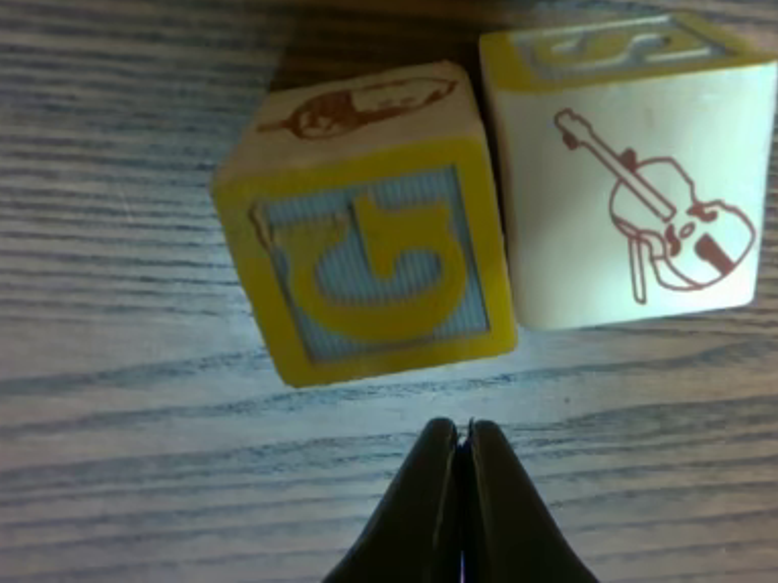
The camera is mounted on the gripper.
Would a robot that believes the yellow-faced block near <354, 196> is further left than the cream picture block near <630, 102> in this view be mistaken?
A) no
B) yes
A)
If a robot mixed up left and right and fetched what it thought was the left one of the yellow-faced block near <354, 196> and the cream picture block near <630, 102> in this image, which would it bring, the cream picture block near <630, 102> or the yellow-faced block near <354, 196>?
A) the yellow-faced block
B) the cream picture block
B)
